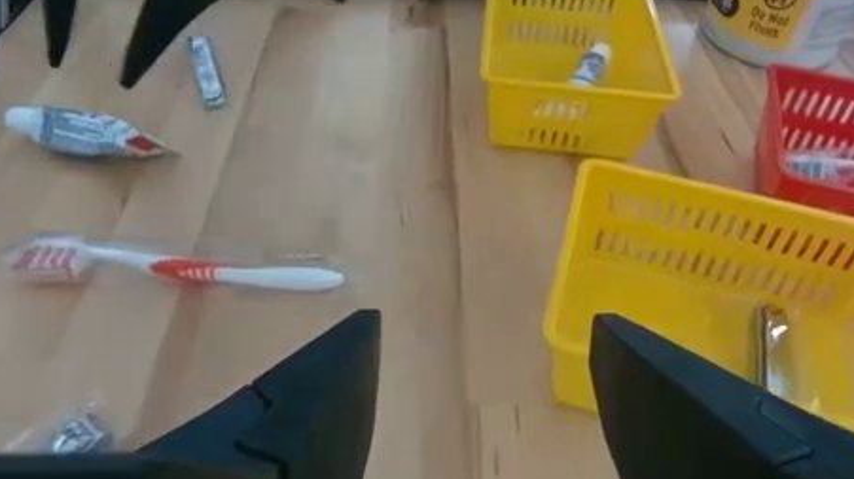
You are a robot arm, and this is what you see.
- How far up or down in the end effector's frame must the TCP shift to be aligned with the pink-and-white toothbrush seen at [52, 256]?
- Move the gripper 2.5 inches down.
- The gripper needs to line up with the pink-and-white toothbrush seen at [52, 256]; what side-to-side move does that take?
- Roughly 7.9 inches left.
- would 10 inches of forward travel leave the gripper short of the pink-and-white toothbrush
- No
